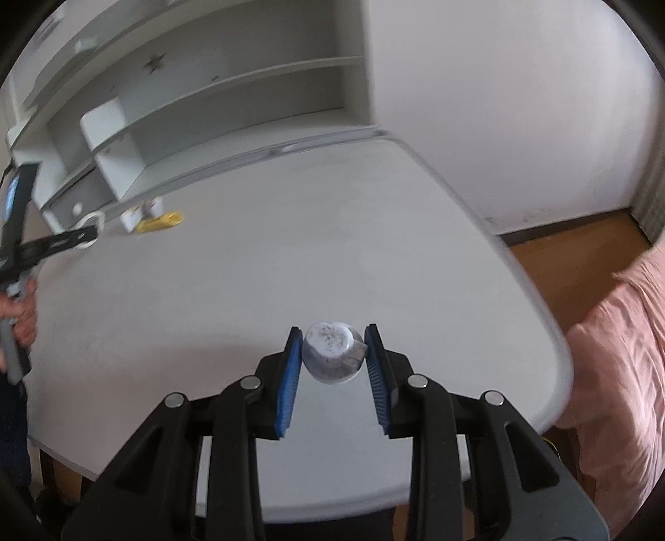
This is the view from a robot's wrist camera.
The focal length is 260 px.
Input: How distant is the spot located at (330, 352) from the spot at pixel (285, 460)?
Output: 0.070 m.
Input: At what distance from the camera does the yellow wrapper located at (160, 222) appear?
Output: 0.244 m.
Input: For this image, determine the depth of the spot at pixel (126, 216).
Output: 0.245 m.
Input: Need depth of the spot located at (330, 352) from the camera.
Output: 0.103 m.
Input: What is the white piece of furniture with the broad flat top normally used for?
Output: Placing things on
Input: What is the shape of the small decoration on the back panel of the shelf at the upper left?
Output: A star
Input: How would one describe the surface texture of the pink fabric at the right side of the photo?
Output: Wrinkled, with soft folds
